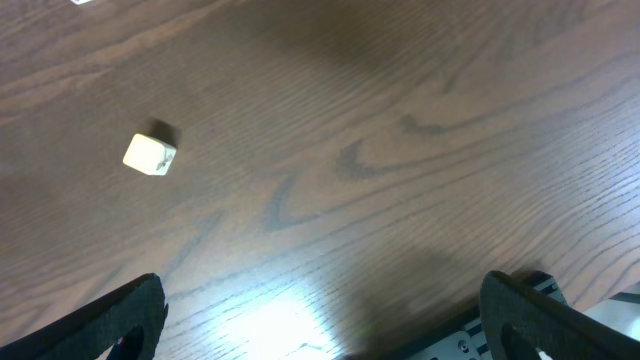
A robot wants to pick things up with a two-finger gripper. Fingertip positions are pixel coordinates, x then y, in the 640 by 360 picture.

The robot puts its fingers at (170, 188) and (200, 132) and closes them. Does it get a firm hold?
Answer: No

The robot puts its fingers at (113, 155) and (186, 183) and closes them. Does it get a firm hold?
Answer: Yes

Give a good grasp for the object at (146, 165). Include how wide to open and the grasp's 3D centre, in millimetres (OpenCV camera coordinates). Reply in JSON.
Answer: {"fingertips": [[122, 151], [188, 160]], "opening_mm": 66, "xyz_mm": [-159, -22, 319]}

